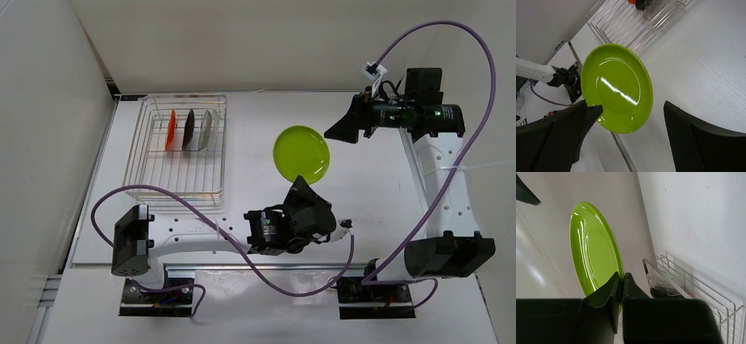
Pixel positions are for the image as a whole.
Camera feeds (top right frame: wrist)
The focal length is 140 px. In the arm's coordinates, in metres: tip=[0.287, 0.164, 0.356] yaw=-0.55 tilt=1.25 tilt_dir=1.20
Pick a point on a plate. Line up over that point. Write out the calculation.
Plate: pixel (616, 86)
Going straight down, the gripper lands at: (647, 112)
Gap right in the picture ≈ -0.057 m
Gap up in the picture ≈ 0.049 m
Picture right, in the arm's axes = (cos(yaw), sin(yaw)) = (cos(-0.55), sin(-0.55)) = (0.853, -0.523)
Picture up, in the arm's axes = (-sin(yaw), cos(yaw)) = (0.523, 0.853)
Move = gap right × picture right + gap up × picture up = -0.057 × (0.853, -0.523) + 0.049 × (0.523, 0.853) = (-0.023, 0.072) m
Target = tip + move = (0.287, 0.164) + (-0.023, 0.072) = (0.264, 0.236) m
Length of the move = √((-0.023)² + 0.072²) = 0.076 m
Already lined up (within 0.02 m)? 0.076 ≥ 0.02, so no
